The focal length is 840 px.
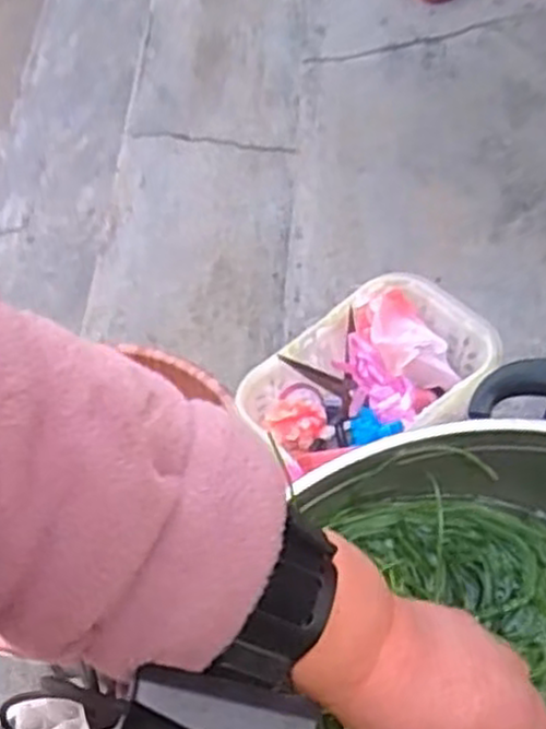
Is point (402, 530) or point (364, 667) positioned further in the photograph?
point (402, 530)

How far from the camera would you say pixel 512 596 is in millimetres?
474

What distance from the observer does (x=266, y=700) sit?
0.28 metres

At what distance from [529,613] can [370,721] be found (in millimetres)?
187

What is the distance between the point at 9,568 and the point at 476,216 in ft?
3.03

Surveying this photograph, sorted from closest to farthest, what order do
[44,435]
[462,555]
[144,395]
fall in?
[44,435] < [144,395] < [462,555]

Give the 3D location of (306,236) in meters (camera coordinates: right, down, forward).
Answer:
(0.041, -0.147, 1.099)

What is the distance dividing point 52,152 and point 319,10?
26.64 inches

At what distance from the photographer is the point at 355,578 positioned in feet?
1.03

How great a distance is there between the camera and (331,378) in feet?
2.72

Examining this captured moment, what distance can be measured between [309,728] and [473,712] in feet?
0.26

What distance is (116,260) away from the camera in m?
1.32

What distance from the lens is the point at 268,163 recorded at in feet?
4.63

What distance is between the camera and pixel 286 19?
1.59 metres

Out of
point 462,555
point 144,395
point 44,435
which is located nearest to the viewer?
point 44,435

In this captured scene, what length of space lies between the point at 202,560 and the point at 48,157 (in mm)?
1640

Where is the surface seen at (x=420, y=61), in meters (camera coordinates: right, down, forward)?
(0.204, -0.401, 1.277)

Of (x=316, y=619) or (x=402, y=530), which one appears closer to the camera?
(x=316, y=619)

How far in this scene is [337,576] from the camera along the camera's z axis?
307 mm

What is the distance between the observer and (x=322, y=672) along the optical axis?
305 mm

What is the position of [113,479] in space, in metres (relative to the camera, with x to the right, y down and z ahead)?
(-0.049, 0.037, 0.255)

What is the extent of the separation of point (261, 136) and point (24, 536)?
4.171 feet

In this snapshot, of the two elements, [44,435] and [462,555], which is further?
[462,555]
